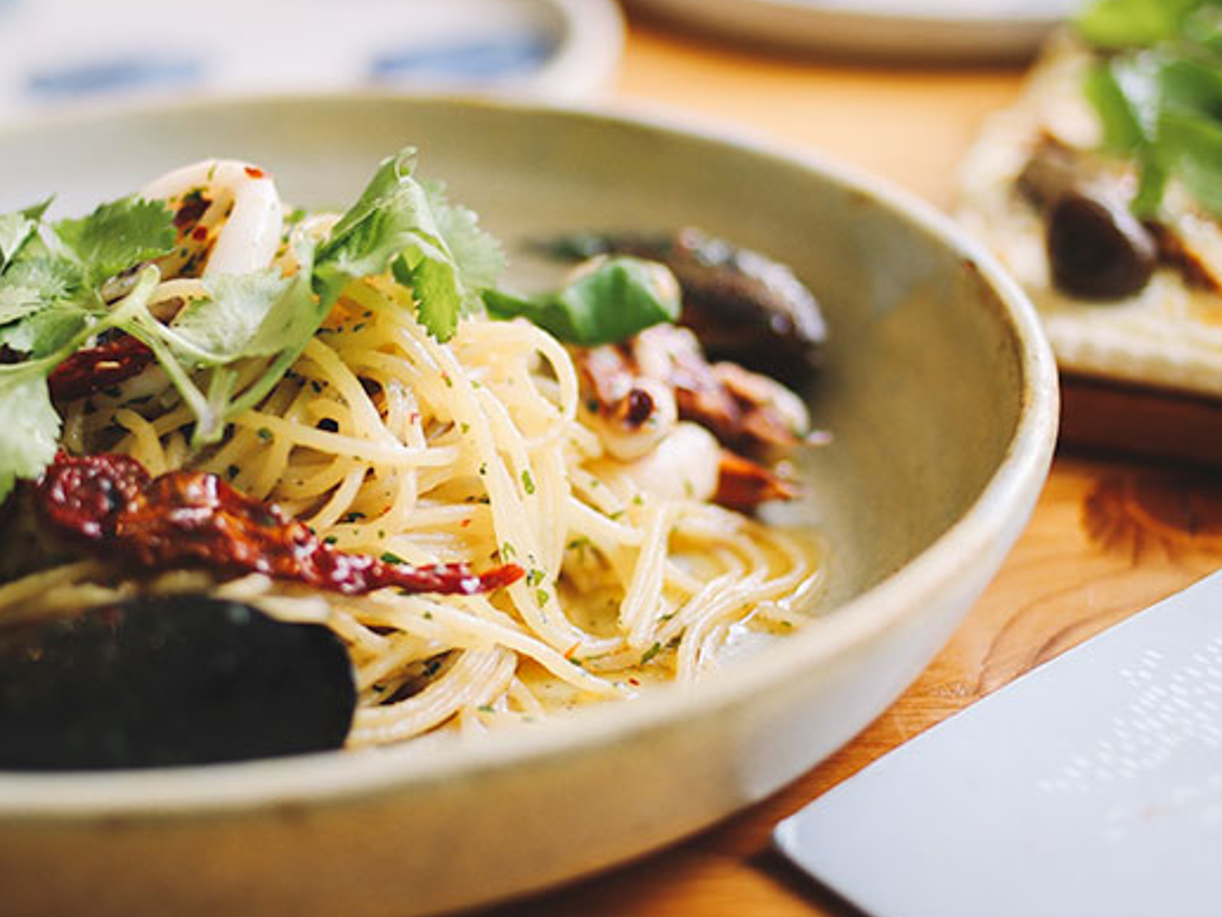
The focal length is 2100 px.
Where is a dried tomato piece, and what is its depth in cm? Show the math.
Pixel: (223, 530)
Edge pixels: (43, 488), (511, 582)
Apparent size = √((511 - 43)² + (582 - 488)²) = 477 px
Physical size ≈ 6.1 cm
Depth = focal length × physical size / apparent size = 2100 × 6.1 / 477 = 26.9 cm
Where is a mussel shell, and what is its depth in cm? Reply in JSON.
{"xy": [114, 691], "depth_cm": 24.1}
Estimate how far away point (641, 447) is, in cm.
32.2
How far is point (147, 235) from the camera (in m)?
0.29
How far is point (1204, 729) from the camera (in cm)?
26.6
